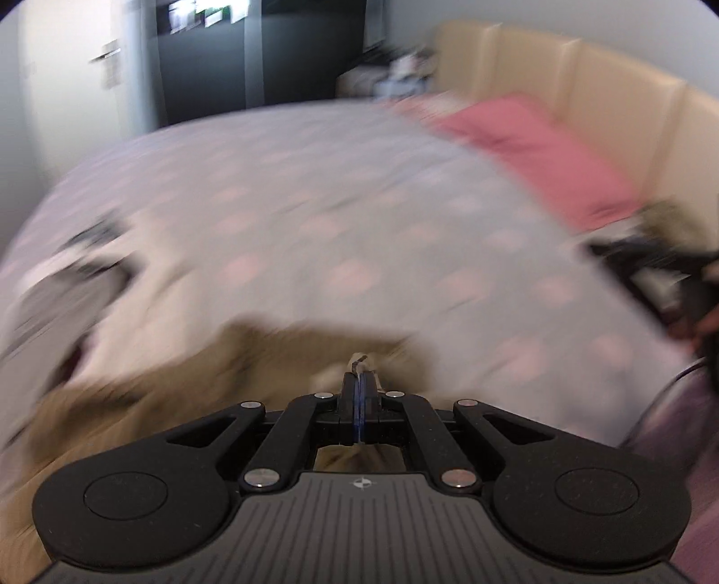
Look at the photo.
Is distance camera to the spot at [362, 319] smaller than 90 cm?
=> yes
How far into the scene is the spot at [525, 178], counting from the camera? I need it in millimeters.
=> 865 mm.
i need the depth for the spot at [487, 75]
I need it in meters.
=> 1.234 m, roughly.
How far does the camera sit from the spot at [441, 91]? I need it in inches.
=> Its depth is about 61.6 in.
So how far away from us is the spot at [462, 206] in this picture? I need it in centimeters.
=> 69.8 cm, roughly.
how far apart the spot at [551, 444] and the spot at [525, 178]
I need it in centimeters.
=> They're about 98.6 cm apart.
